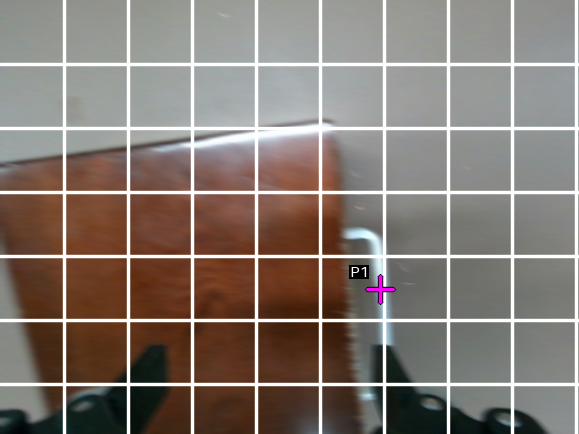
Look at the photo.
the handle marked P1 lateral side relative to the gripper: right
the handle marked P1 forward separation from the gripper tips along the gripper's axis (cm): 30.6
